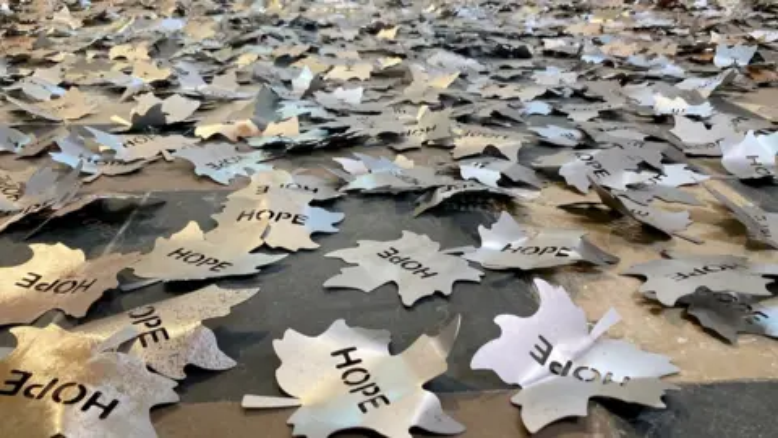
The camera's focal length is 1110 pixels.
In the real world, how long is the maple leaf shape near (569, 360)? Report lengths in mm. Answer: 135mm
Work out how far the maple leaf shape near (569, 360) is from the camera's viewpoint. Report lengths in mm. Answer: 773mm
